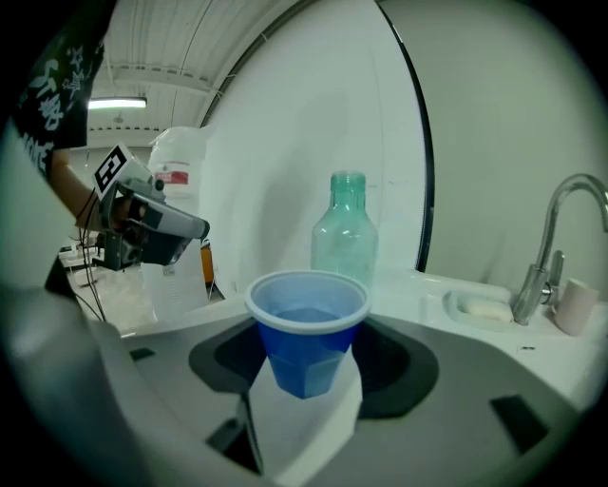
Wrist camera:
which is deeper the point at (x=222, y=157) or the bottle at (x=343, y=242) My answer is the point at (x=222, y=157).
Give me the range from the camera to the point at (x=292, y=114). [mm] It's about 472 millimeters away.
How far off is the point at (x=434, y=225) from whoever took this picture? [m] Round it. It's roughly 0.30 meters from the lens.
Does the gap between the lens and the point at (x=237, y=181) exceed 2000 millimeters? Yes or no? No.
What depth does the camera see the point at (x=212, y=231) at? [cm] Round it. I'd say 131 centimeters.
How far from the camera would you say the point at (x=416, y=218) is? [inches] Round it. Around 10 inches.
